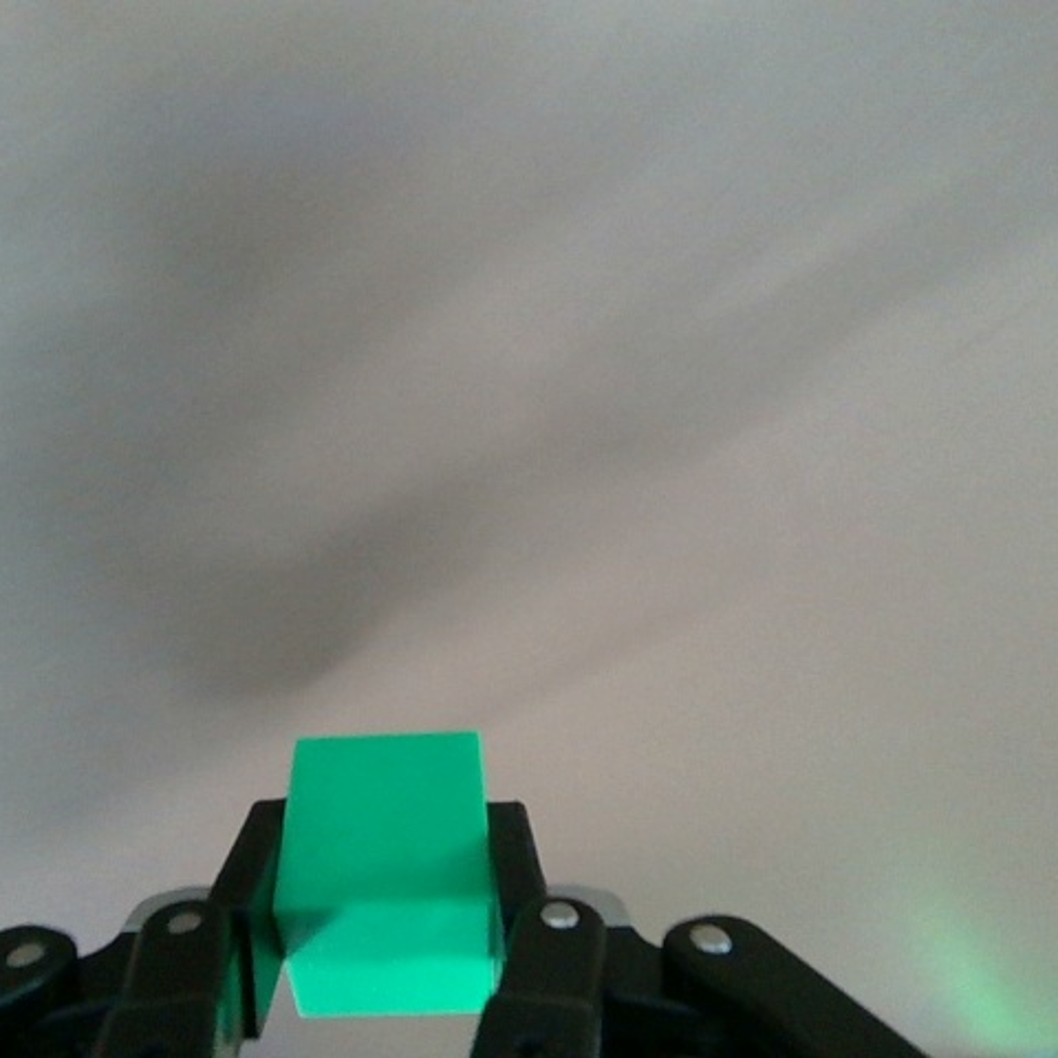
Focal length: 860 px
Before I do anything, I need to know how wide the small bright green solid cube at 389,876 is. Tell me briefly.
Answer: Something like 3.4 cm.
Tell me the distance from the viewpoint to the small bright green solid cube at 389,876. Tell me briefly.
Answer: 13.6 cm from the camera.
